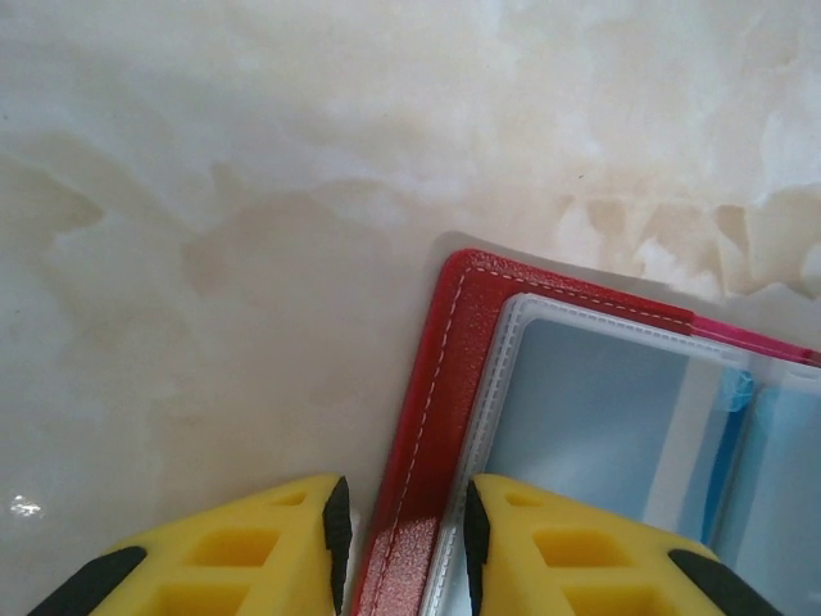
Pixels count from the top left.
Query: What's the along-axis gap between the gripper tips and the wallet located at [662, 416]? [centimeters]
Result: About 2.1 centimeters.
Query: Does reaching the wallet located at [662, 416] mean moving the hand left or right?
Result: Right.
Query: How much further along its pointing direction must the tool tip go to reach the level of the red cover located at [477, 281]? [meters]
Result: About 0.016 meters.
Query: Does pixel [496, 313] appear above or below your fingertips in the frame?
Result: Above.
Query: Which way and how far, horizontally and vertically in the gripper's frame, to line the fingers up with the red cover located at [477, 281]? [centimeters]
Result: Right by 1.3 centimeters and up by 3.6 centimeters.
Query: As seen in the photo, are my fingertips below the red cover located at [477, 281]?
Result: Yes.
